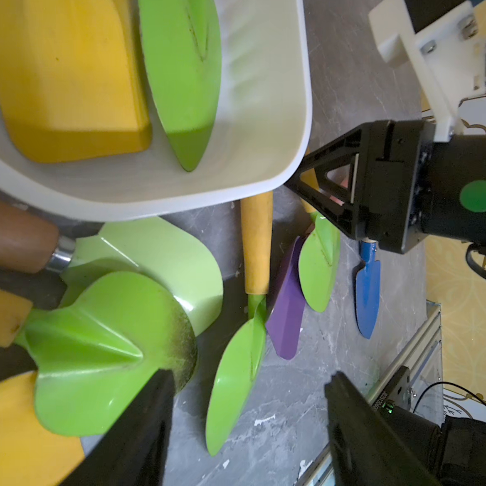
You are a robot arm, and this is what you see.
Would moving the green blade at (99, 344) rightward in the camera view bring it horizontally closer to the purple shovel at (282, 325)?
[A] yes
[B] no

[A]

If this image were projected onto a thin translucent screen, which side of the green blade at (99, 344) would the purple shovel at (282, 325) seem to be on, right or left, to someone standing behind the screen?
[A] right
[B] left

[B]

